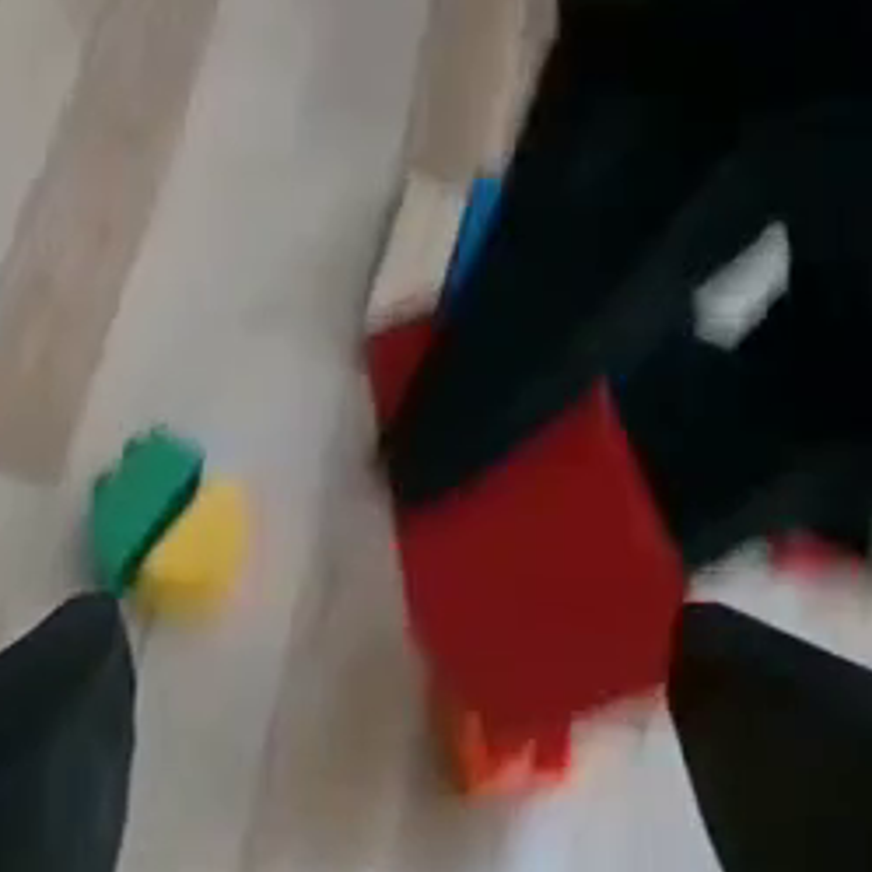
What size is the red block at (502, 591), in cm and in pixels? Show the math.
Real span: about 3.2 cm
Edges: (416, 630), (660, 523)
Span in pixels = sqrt((660 - 416)^2 + (630 - 523)^2) = 266 px
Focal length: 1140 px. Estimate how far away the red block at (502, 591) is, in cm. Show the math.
Depth = focal length * real span / span in pixels = 1140 * 3.2 / 266 = 13.7 cm
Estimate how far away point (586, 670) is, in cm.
13.7
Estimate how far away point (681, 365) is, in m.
0.194
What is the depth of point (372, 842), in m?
0.350
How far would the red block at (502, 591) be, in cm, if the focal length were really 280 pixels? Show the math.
Depth = focal length * real span / span in pixels = 280 * 3.2 / 266 = 3.4 cm
